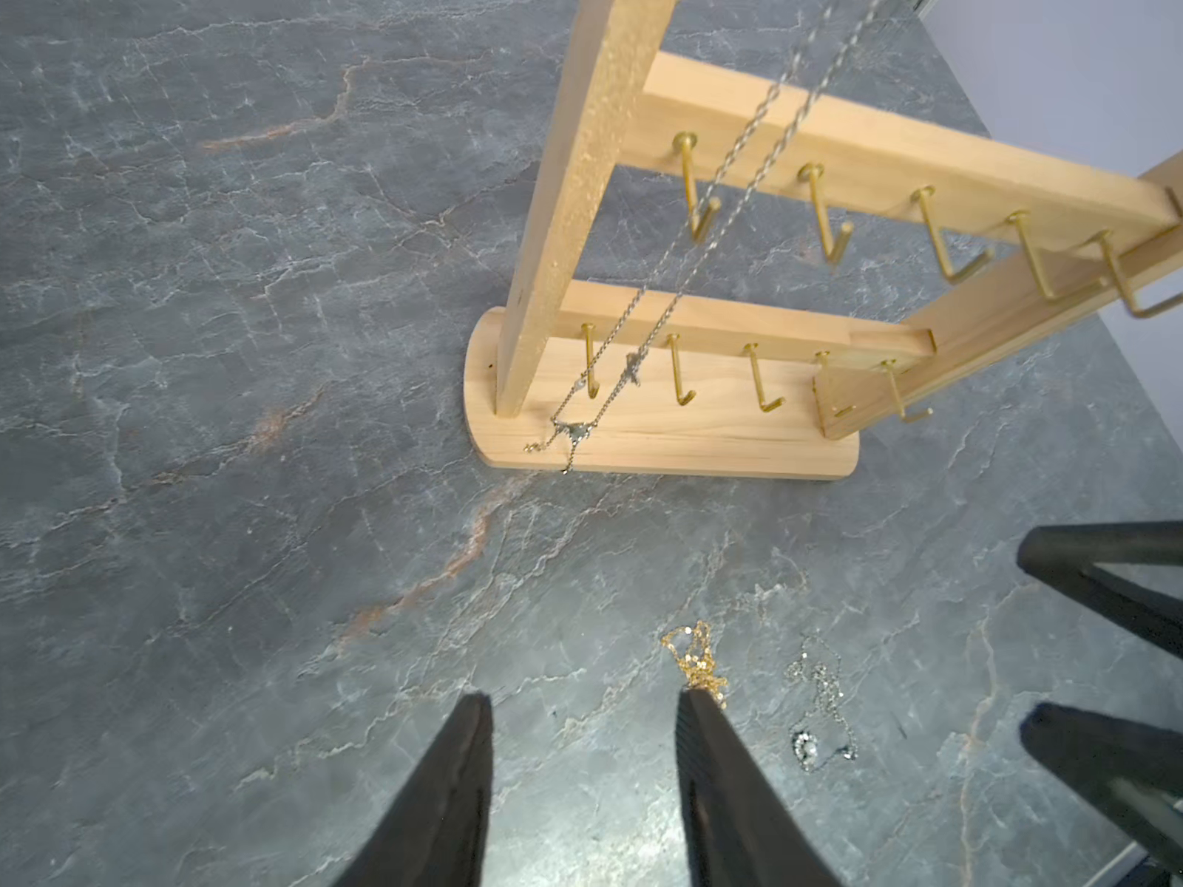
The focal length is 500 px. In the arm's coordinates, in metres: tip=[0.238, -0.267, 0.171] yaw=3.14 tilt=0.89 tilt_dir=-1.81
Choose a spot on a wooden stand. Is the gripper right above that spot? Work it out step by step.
Wooden stand: at (636, 94)
Going straight down, the gripper lands at: (483, 680)
Gap right in the image ≈ 0.006 m
Gap up in the image ≈ 0.120 m
Image right, in the arm's axes = (cos(yaw), sin(yaw)) = (cos(3.14), sin(3.14)) = (-1.000, 0.002)
Image up, in the arm's axes = (-sin(yaw), cos(yaw)) = (-0.002, -1.000)
Move = gap right × image right + gap up × image up = 0.006 × (-1.000, 0.002) + 0.120 × (-0.002, -1.000) = (-0.006, -0.120) m
New position = tip + move = (0.238, -0.267) + (-0.006, -0.120) = (0.232, -0.387) m
Distance to move = √((-0.006)² + (-0.120)²) = 0.120 m
Lined up (within 0.02 m)? 0.120 ≥ 0.02, so no
